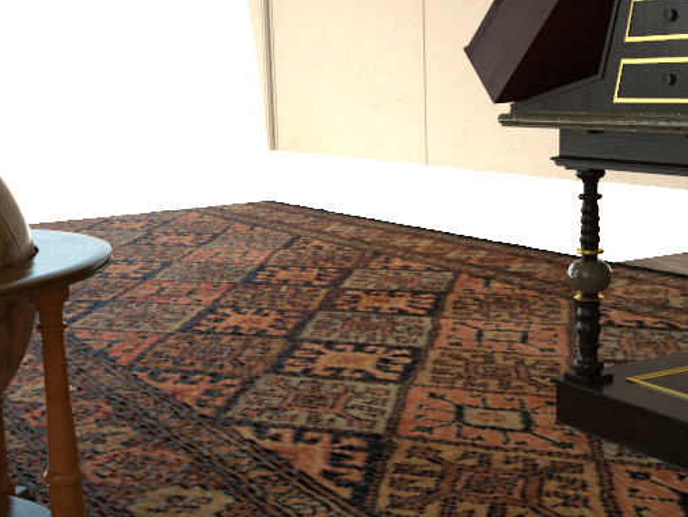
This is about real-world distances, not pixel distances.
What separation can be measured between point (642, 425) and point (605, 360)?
133cm

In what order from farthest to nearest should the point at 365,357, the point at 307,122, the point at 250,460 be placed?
the point at 307,122 > the point at 365,357 > the point at 250,460

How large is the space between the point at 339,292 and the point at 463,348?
5.39ft

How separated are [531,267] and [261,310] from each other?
2018 mm

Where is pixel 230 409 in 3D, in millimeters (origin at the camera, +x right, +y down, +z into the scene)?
(-469, 620, 4908)

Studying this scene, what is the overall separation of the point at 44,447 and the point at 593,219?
2199 mm

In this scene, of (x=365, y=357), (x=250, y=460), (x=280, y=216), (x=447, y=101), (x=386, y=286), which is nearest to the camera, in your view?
(x=250, y=460)

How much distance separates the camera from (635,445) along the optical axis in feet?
13.9

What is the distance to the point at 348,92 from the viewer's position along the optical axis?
17898 mm

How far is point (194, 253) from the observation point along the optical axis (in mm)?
9140

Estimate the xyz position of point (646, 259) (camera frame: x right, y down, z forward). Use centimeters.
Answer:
(203, 1, 826)

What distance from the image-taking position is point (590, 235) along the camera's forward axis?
14.5ft

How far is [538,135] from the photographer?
1401cm

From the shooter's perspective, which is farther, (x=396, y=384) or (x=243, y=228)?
(x=243, y=228)

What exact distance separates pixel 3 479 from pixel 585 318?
86.0 inches

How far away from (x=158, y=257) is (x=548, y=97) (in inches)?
205

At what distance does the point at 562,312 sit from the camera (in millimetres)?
6554

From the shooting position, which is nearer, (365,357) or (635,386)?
(635,386)

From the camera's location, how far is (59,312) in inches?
105

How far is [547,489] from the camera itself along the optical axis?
388cm

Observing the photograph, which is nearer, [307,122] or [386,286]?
[386,286]

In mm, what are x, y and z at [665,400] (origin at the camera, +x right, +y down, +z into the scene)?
(1110, 495, 4220)

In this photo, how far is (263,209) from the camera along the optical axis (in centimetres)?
1175
